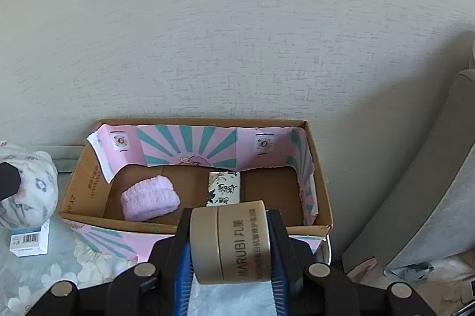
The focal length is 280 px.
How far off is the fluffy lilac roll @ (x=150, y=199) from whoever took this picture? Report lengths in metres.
0.371 metres
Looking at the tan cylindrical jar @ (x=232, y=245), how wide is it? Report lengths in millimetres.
29 millimetres
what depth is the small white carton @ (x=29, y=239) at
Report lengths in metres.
0.331 metres
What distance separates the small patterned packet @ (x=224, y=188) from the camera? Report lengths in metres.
0.399 metres
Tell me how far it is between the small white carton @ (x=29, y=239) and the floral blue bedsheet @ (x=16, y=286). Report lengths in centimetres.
8.5 centimetres
